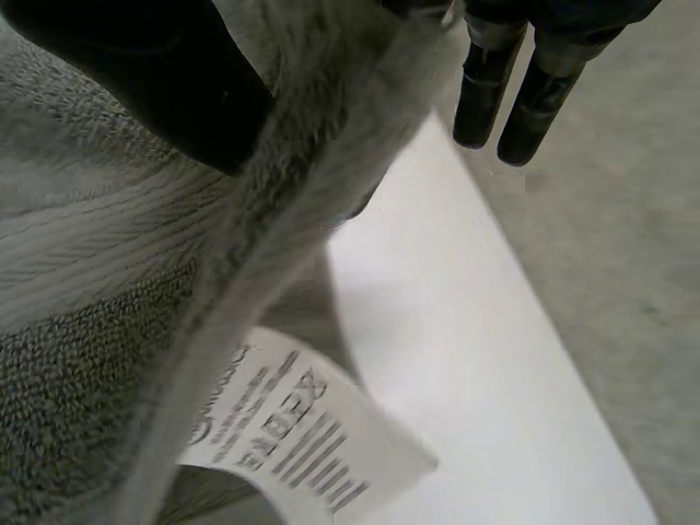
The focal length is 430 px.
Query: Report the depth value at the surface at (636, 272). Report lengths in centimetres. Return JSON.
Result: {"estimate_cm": 49.5}
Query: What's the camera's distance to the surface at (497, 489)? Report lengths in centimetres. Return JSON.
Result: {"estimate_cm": 36.7}
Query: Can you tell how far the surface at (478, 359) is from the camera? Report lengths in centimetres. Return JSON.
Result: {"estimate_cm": 43.0}
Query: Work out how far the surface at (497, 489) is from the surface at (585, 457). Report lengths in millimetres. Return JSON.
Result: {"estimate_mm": 160}
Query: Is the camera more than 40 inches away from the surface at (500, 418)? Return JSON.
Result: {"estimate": false}
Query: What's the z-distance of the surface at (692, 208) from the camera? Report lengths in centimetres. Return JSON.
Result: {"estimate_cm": 45.7}
